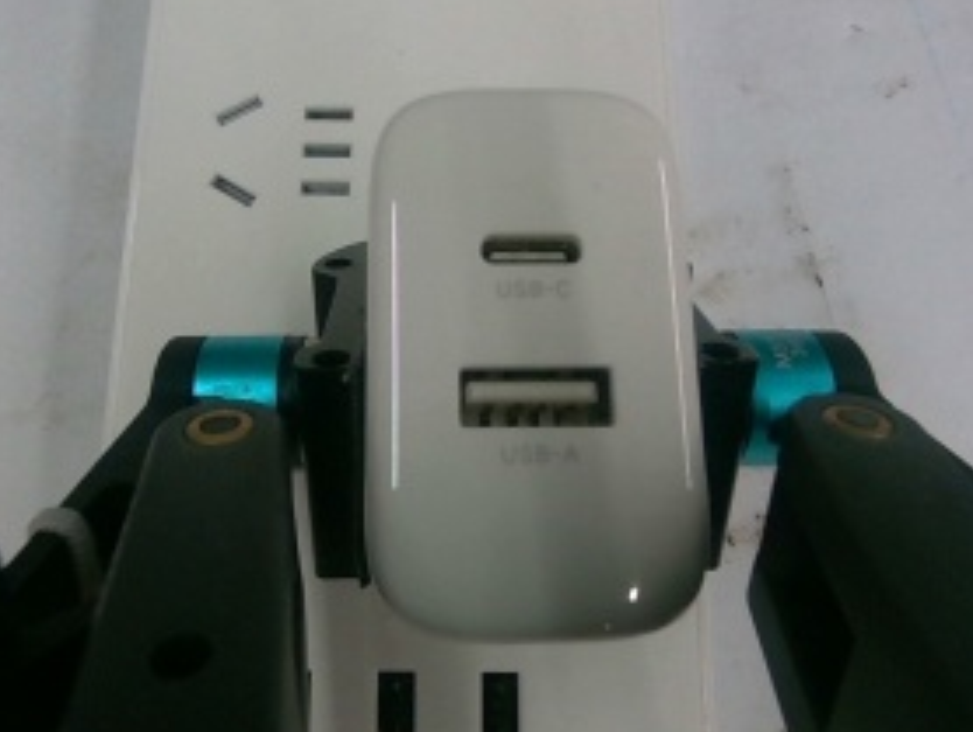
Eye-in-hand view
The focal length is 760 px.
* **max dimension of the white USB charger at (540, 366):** 6 centimeters
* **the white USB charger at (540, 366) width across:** 3 centimeters
